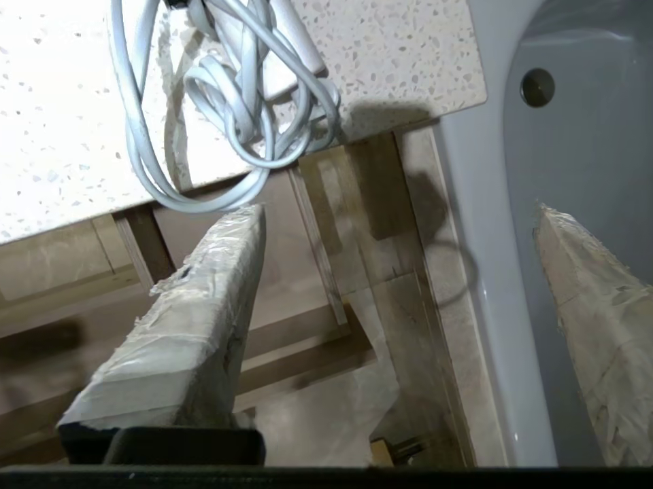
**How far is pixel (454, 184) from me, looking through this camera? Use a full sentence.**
Pixel (454, 184) lies at roughly 20.1 in from the camera.

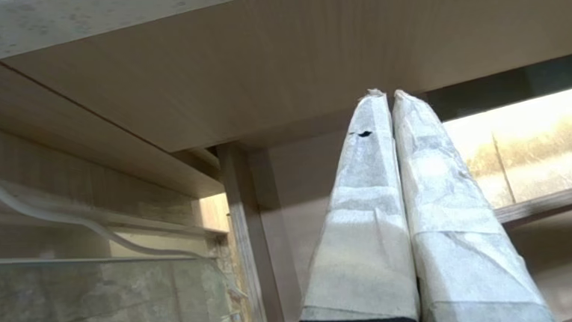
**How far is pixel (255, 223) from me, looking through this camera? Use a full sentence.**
Pixel (255, 223) lies at roughly 25.7 in from the camera.

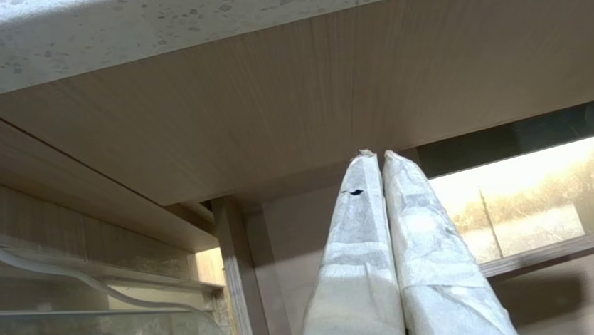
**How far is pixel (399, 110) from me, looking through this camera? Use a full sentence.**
Pixel (399, 110) lies at roughly 15.7 in from the camera.

